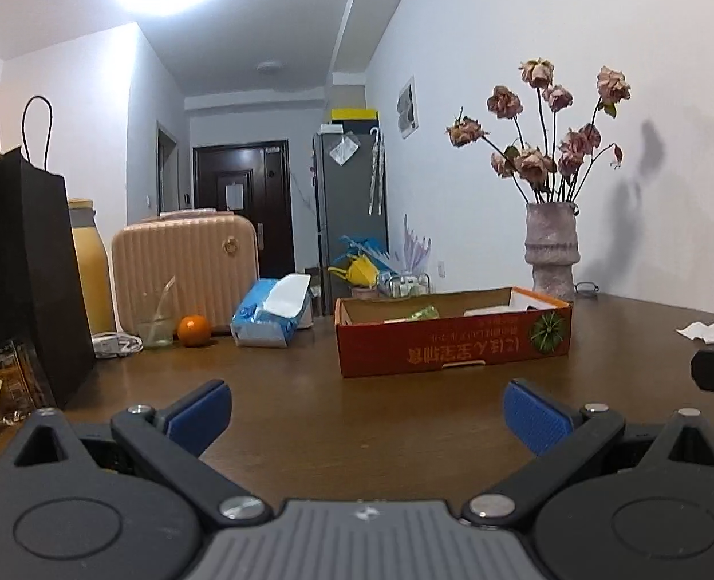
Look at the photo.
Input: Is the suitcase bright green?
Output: No, it's pinkish-beige.
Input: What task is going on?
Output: The gripper faces a table of household items, but the exact task isn't clear.
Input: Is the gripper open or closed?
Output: It's open.
Input: The orange at (192,330) is further than the black paper bag at (11,274) by how much? In centimeters, please. Answer in JSON.
Output: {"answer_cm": 35}
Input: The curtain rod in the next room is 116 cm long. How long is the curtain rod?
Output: The curtain rod is 116 cm long.
